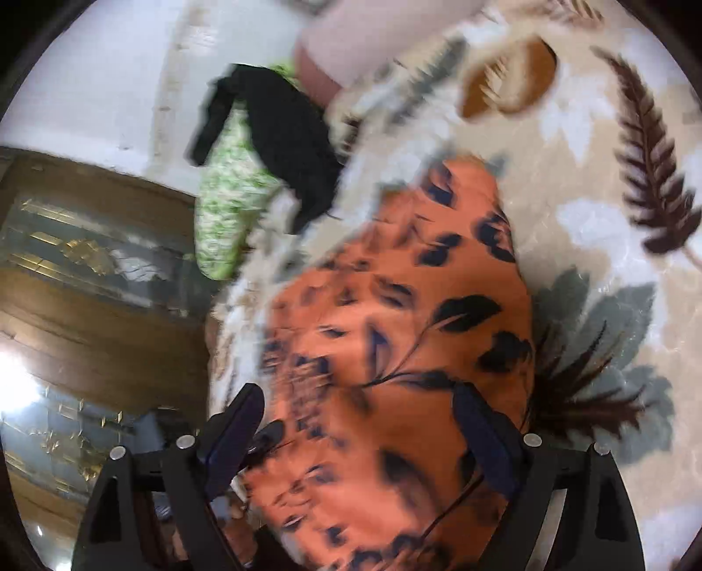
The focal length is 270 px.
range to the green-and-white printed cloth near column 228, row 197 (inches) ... 18.6
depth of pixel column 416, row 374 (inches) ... 5.1
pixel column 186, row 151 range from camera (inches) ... 33.1
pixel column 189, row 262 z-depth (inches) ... 40.6
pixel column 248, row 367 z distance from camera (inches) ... 17.4
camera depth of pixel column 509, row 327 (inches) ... 4.3
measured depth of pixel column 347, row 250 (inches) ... 7.9
